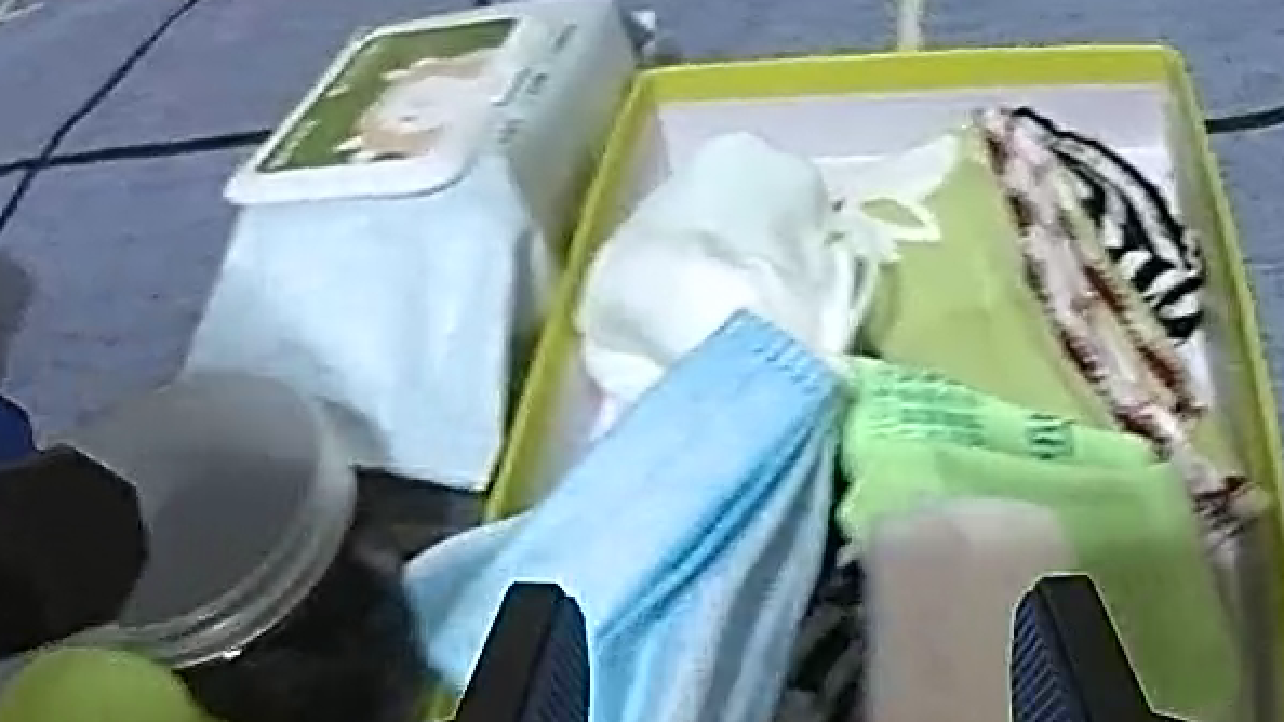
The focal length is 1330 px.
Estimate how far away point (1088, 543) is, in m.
0.219
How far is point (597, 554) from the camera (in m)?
0.212
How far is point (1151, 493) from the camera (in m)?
0.221
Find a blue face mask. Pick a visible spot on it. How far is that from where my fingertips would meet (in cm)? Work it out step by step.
Where the fingertips would meet: pixel (800, 640), depth ≈ 12.9 cm
Blue face mask: pixel (679, 537), depth ≈ 21.3 cm
Forward = object depth − fingertip depth = 21.3 − 12.9 = 8.4 cm
Right of the fingertips ≈ -1.9 cm
Down from the fingertips ≈ 0.6 cm
Distance = √(forward² + right² + down²) = √(8.4² + (-1.9)² + 0.6²) = 8.6 cm
